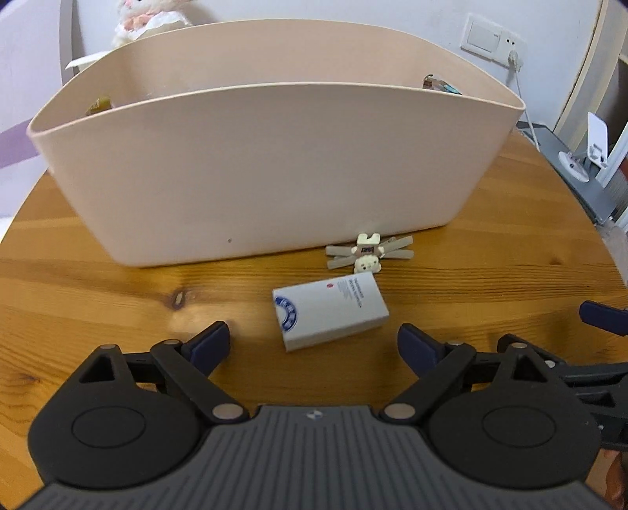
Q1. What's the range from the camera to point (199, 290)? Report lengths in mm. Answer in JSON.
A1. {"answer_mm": 174}

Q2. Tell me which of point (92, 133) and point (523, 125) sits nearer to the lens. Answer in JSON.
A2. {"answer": "point (92, 133)"}

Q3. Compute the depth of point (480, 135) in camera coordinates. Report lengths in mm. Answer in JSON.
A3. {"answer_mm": 133}

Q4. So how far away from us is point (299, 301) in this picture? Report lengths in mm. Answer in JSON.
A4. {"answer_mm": 158}

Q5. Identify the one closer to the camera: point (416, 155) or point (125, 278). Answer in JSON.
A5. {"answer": "point (416, 155)"}

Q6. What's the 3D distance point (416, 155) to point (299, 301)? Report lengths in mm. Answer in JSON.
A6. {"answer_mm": 99}

